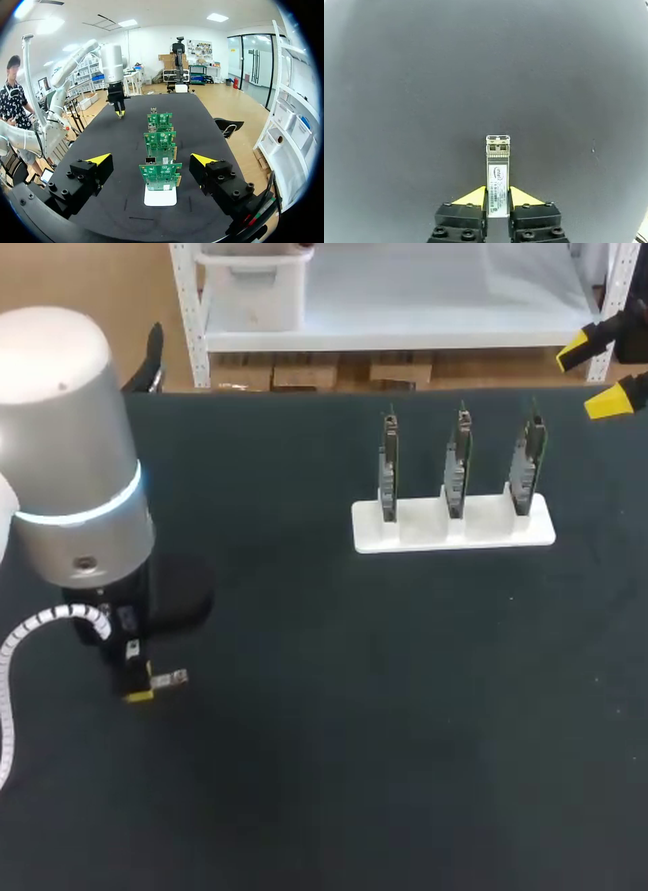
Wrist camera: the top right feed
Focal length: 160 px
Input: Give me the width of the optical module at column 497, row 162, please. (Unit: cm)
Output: 1.4
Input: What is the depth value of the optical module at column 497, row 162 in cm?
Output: 10.1
